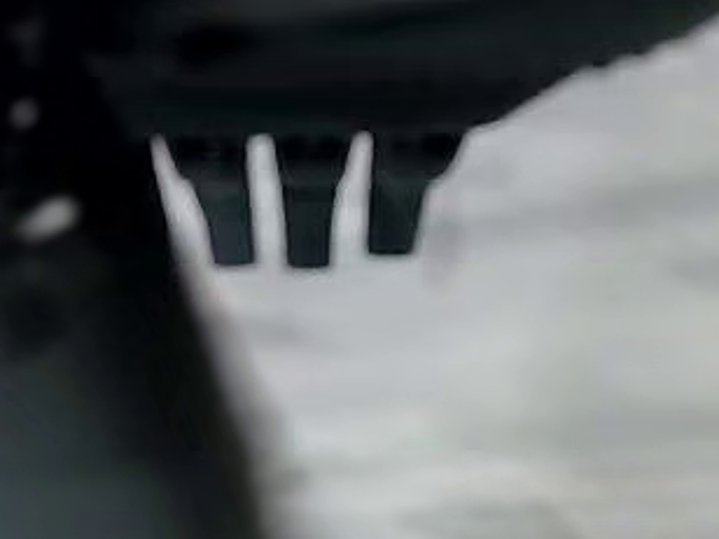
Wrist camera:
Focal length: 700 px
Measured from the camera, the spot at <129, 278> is 6 centimeters away.
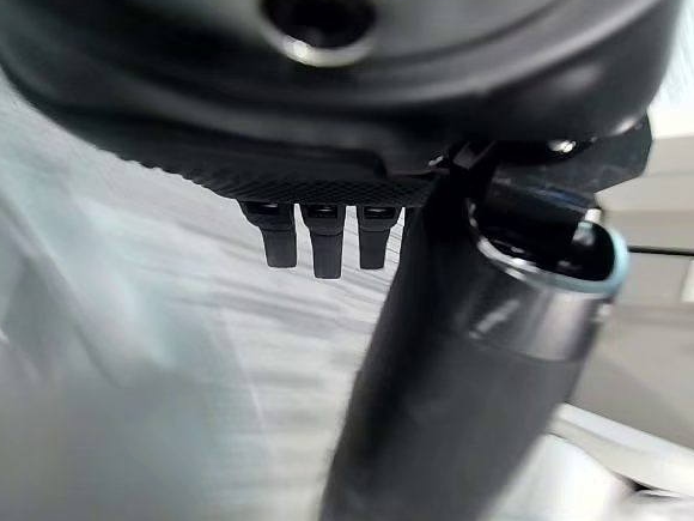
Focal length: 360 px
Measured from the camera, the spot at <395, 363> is 8 centimeters away.
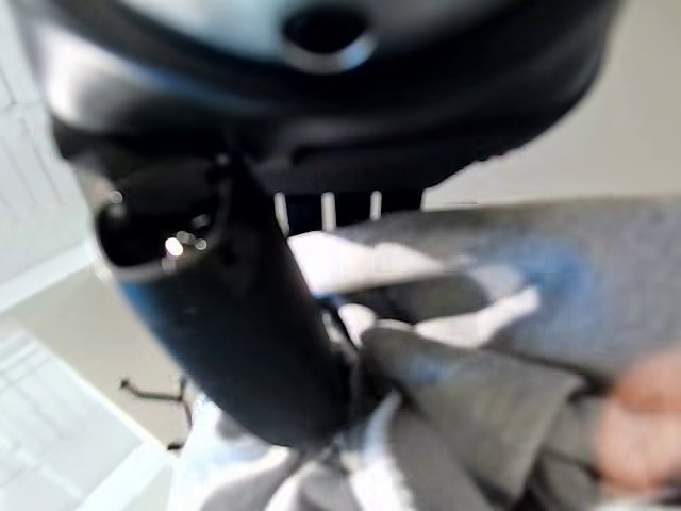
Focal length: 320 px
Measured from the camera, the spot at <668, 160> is 44 centimeters away.
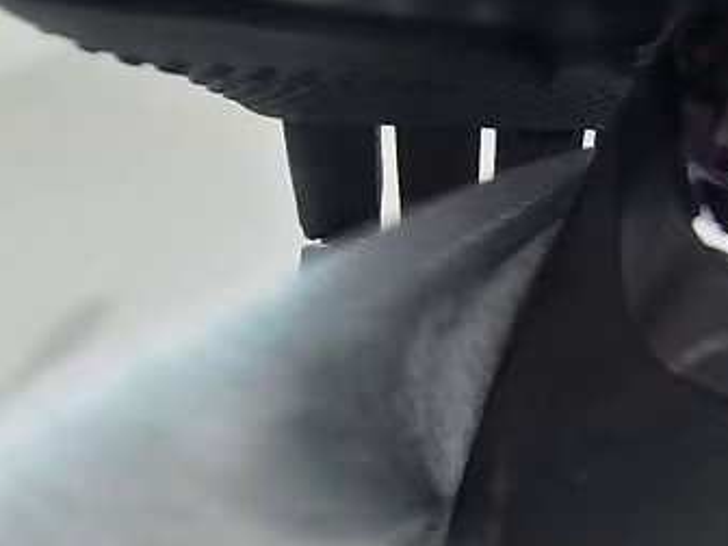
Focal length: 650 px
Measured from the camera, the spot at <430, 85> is 8 centimeters away.
